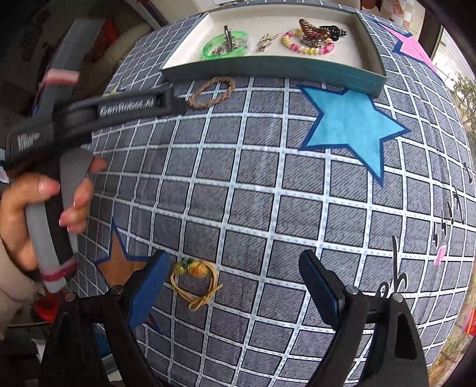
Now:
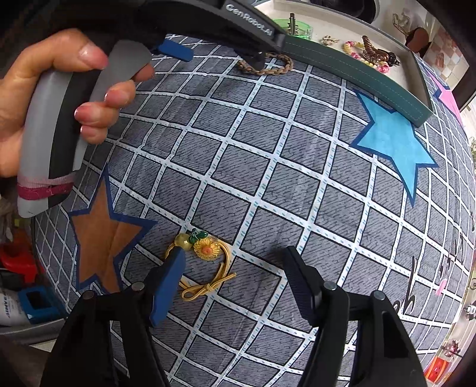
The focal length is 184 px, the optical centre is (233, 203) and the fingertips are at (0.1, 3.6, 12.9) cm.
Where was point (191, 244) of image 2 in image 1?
[185, 268]
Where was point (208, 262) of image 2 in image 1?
[202, 279]
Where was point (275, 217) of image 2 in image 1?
[241, 235]
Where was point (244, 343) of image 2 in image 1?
[244, 337]
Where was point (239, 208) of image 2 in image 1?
[213, 234]
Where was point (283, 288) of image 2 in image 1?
[262, 289]
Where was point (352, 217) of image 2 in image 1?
[312, 218]
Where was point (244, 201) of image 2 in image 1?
[215, 228]
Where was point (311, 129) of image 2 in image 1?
[259, 147]
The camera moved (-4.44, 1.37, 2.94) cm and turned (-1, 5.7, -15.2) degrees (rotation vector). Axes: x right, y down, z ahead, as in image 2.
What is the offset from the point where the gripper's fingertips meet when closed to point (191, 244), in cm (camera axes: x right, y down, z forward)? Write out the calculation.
Match in image 1: (185, 268)
Lens distortion: too large to triangulate
Estimated depth: about 12.9 cm
Right of the camera: about -3.1 cm
Down from the camera: about 3.0 cm
From the fingertips = (right, down, depth) - fingertips = (-3.1, 3.0, 12.9) - (0.1, 3.6, 12.9) = (-3.2, -0.6, 0.0) cm
Between the fingers? maybe
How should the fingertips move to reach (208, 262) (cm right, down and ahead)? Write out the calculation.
Match in image 1: (202, 279)
Lens distortion: too large to triangulate
Estimated depth: about 12.7 cm
Right of the camera: about -1.7 cm
Down from the camera: about 4.3 cm
From the fingertips = (right, down, depth) - fingertips = (-1.7, 4.3, 12.7) - (0.1, 3.6, 12.9) = (-1.8, 0.7, -0.2) cm
Between the fingers? yes
